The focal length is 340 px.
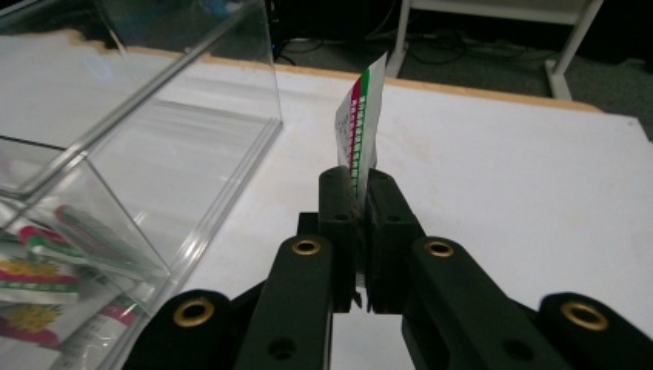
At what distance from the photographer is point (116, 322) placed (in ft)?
0.569

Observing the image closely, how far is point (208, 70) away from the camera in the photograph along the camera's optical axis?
0.606 feet

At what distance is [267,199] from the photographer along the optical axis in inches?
9.74

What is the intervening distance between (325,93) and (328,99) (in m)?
0.011

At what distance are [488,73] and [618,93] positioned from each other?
57.1 cm

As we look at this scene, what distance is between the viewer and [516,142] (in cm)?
28.5

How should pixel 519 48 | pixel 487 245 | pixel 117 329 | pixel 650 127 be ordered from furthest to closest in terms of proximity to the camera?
pixel 519 48 > pixel 650 127 > pixel 487 245 > pixel 117 329

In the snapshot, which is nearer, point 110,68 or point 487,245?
point 487,245

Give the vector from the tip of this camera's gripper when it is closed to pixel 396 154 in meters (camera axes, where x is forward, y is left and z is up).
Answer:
(0.165, -0.050, 0.031)

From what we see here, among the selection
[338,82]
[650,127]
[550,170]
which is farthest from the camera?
[650,127]

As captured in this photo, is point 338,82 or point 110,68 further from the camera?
point 338,82

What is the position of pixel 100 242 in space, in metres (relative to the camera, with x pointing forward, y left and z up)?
(0.143, 0.097, -0.025)

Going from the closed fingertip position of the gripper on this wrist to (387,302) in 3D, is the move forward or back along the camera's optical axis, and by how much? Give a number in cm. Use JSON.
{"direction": "back", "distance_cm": 3.2}

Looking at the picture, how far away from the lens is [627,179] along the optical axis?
255 millimetres

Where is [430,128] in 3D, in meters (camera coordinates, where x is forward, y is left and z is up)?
(0.299, -0.093, 0.050)

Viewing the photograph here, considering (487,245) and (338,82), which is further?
(338,82)

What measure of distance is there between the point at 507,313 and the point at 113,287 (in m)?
0.187

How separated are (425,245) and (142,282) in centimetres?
16.3

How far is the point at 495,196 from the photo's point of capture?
0.805 feet

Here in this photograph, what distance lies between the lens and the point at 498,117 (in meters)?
0.308

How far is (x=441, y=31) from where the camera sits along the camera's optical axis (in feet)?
6.370

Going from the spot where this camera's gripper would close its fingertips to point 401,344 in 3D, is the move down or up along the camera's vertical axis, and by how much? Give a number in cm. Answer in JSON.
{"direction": "down", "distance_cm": 7.9}

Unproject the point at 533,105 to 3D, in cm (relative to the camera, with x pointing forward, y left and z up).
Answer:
(32.0, -20.0, 7.6)

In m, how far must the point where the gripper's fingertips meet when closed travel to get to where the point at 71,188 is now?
0.103

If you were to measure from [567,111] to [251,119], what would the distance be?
0.290 m

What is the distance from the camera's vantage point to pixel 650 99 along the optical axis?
150.3cm

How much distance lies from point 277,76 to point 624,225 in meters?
0.326
